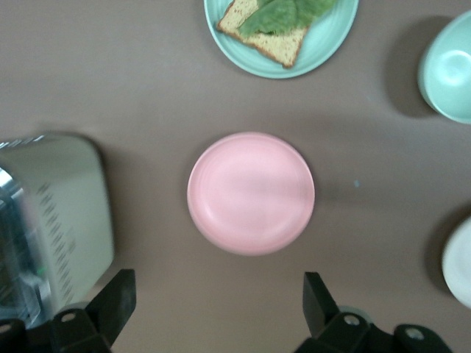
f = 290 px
Input: Would a person facing the camera need to reach to their right to get the light blue plate seen at (326, 34)? Return JSON.
Output: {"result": "no"}
Input: Suppose the picture is rotated 270 degrees clockwise. Is the light blue plate seen at (326, 34) then in the bottom or top half? Return JSON.
Output: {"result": "top"}
